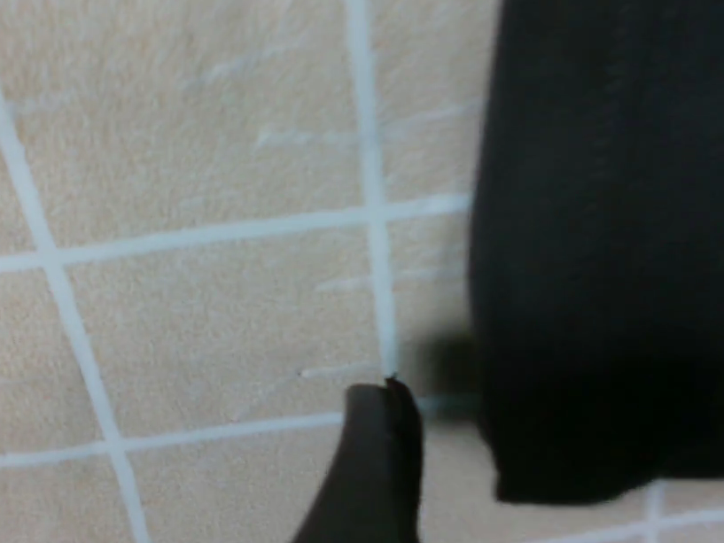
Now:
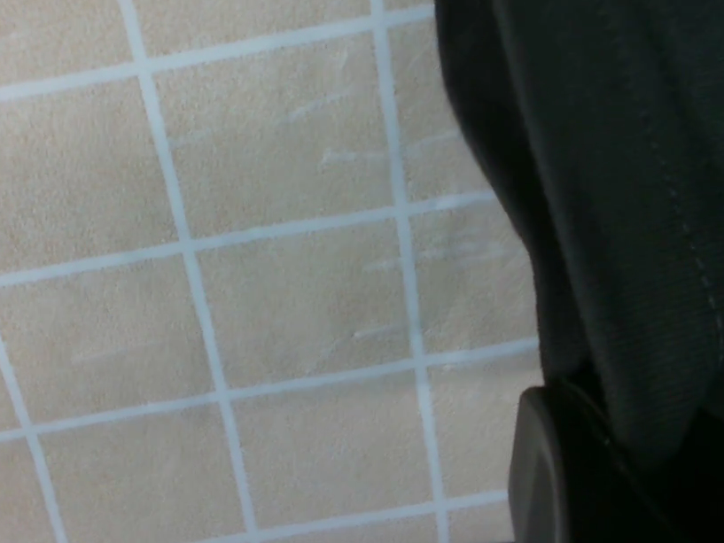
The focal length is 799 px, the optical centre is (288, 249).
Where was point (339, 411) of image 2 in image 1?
[272, 463]
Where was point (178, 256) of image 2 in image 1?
[37, 270]
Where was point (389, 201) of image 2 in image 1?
[358, 200]
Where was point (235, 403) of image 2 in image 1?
[133, 454]
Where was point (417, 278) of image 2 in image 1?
[390, 305]
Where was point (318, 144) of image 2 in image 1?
[252, 118]
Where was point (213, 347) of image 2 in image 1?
[95, 388]
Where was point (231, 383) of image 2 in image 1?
[127, 430]
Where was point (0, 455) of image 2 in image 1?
out of view
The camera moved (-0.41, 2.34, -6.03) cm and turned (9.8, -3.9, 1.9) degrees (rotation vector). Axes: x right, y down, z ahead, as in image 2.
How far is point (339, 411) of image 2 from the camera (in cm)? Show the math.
Same point in image 1: (272, 463)
Lens distortion: small
Corrected for the turn = (272, 463) rotated by (-9.8, 3.9, -1.9) degrees = (337, 618)
Parallax in y = 618 − 411 = 207 px
Pixels from centre = 618 − 249 = 369 px
Depth = (focal length × move down − pixels from centre × move ahead) ÷ parallax = (799 × 2.34 − 369 × (-6.03)) ÷ 207 = (1869.66 − (-2225.07)) ÷ 207 = 4094.73 ÷ 207 = 19.8 cm
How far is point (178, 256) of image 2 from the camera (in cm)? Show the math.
Same point in image 1: (37, 270)
Lens distortion: small
Corrected for the turn = (37, 270) rotated by (-9.8, 3.9, -1.9) degrees = (94, 415)
Parallax in y = 415 − 256 = 159 px
Pixels from centre = 415 − 249 = 166 px
Depth = (focal length × move down − pixels from centre × move ahead) ÷ parallax = (799 × 2.34 − 166 × (-6.03)) ÷ 159 = (1869.66 − (-1000.98)) ÷ 159 = 2870.64 ÷ 159 = 18.1 cm
